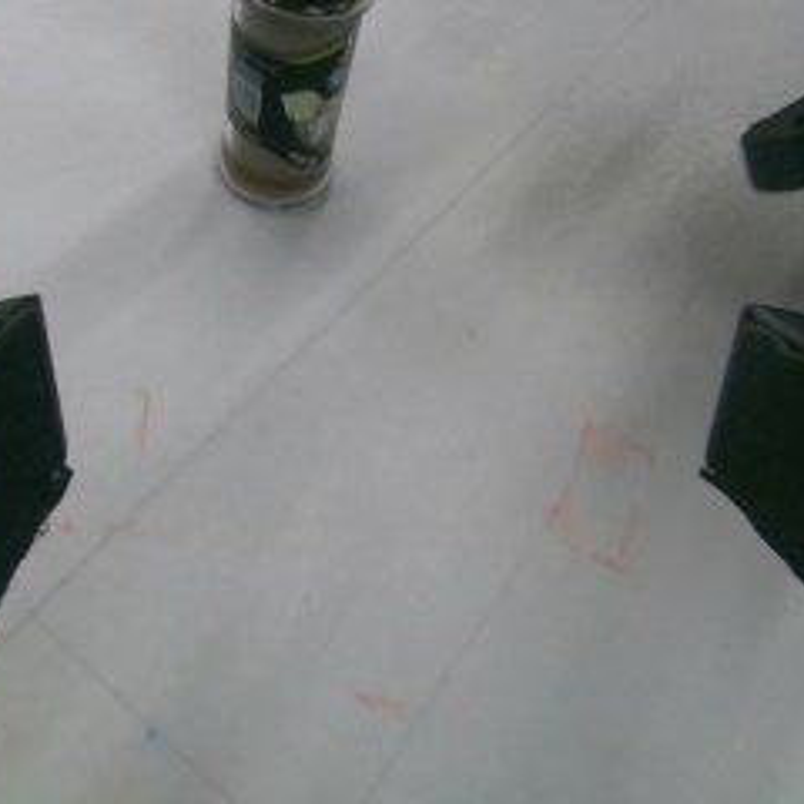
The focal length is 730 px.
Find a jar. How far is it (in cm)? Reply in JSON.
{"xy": [296, 35], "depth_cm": 19.5}
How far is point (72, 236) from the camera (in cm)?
23.6
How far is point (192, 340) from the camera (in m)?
0.23
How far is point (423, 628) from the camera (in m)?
0.20
